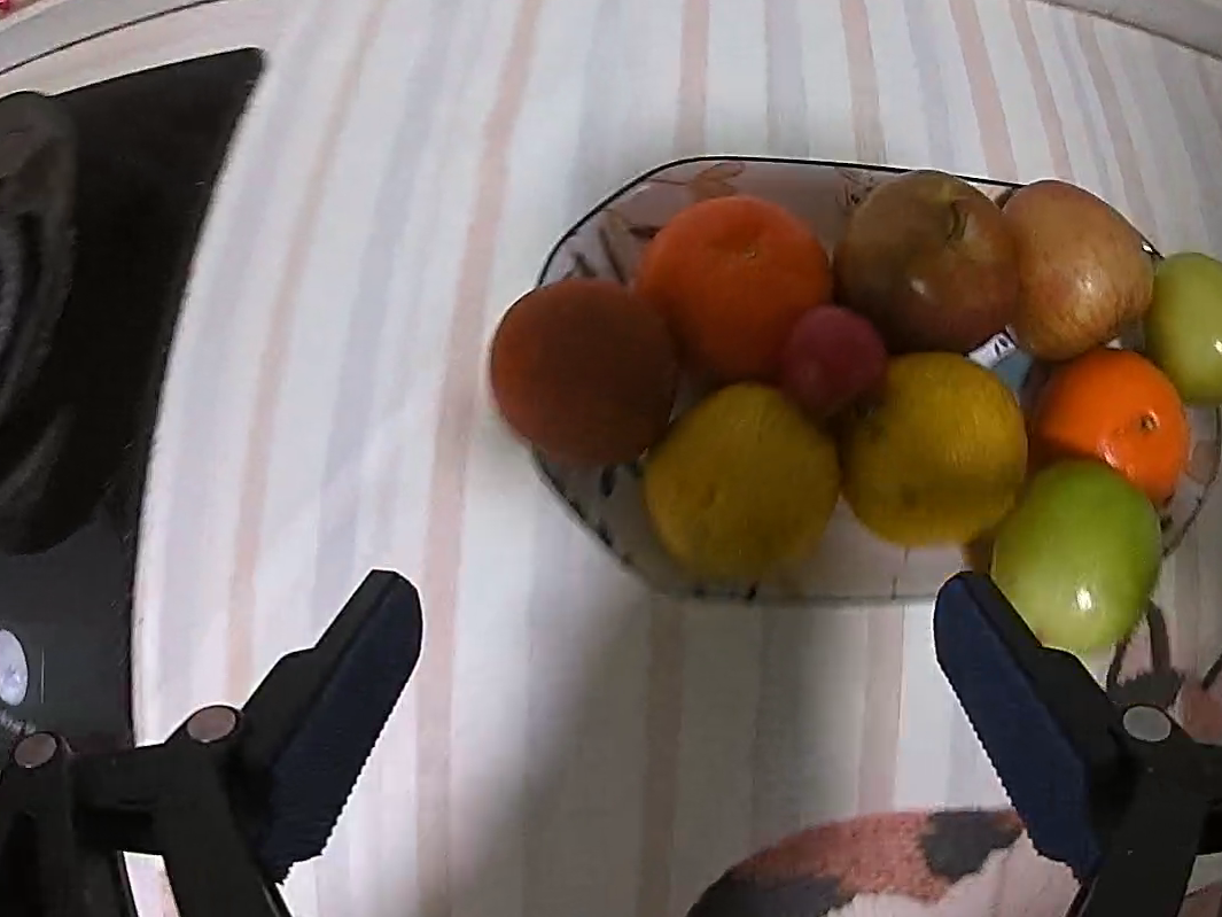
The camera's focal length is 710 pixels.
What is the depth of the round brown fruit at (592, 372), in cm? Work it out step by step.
Real span ≈ 5.2 cm
Edge pixels: (489, 367), (675, 377)
Span in the image = √((675 − 489)² + (377 − 367)²) = 186 px
Distance = focal length × real span / span in the image = 710 × 5.2 / 186 = 19.8 cm
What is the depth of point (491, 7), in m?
0.31
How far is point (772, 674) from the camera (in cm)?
23.0
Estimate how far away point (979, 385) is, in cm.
19.3
